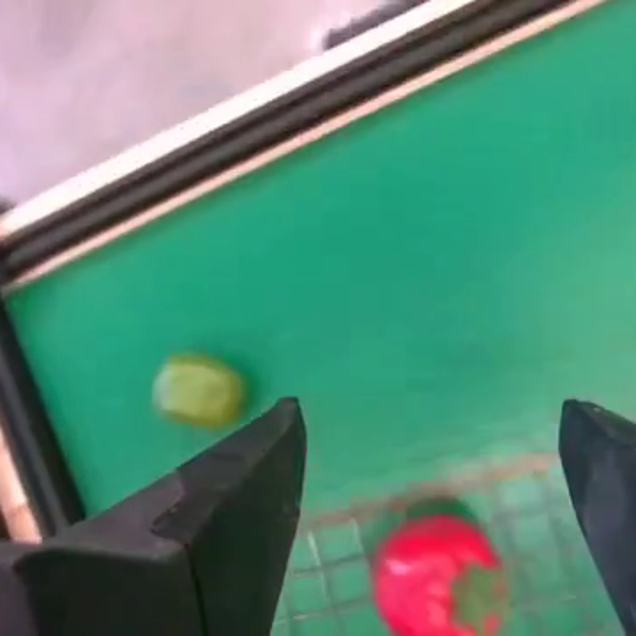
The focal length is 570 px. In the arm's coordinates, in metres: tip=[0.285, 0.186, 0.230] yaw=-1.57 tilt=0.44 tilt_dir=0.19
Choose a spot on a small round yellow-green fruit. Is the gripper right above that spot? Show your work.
Small round yellow-green fruit: pixel (198, 386)
Spot straight below the gripper: (437, 388)
Offset right in the image: about -0.135 m
Offset up in the image: about 0.003 m
Image right, in the arm's axes = (cos(yaw), sin(yaw)) = (cos(-1.57), sin(-1.57)) = (0.001, -1.000)
Image up, in the arm's axes = (-sin(yaw), cos(yaw)) = (1.000, 0.001)
Move = offset right * image right + offset up * image up = -0.135 * (0.001, -1.000) + 0.003 * (1.000, 0.001) = (0.003, 0.135) m
Target = tip + move = (0.285, 0.186) + (0.003, 0.135) = (0.288, 0.321) m
Distance to move = sqrt(0.003^2 + 0.135^2) = 0.135 m
Lined up (within 0.02 m)? 0.135 >= 0.02, so no
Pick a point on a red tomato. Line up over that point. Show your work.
Red tomato: pixel (439, 582)
Spot straight below the gripper: (437, 388)
Offset right in the image: about -0.001 m
Offset up in the image: about -0.094 m
Image right, in the arm's axes = (cos(yaw), sin(yaw)) = (cos(-1.57), sin(-1.57)) = (0.001, -1.000)
Image up, in the arm's axes = (-sin(yaw), cos(yaw)) = (1.000, 0.001)
Move = offset right * image right + offset up * image up = -0.001 * (0.001, -1.000) + (-0.094) * (1.000, 0.001) = (-0.094, 0.001) m
Target = tip + move = (0.285, 0.186) + (-0.094, 0.001) = (0.191, 0.187) m
Distance to move = sqrt((-0.094)^2 + 0.001^2) = 0.094 m
Lined up before moving (within 0.02 m)? 0.094 >= 0.02, so no
